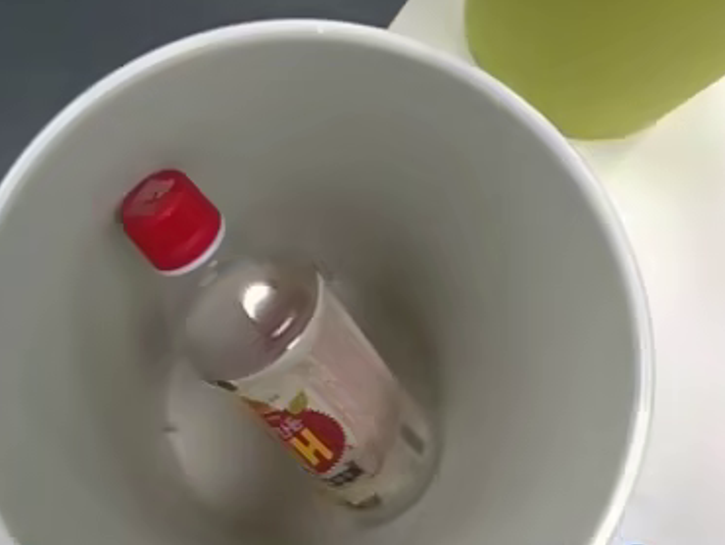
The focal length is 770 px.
The estimated width of the red cap near [167, 220] is 0.03 meters.
The range from the camera to the red cap near [167, 220] is 0.27 meters.
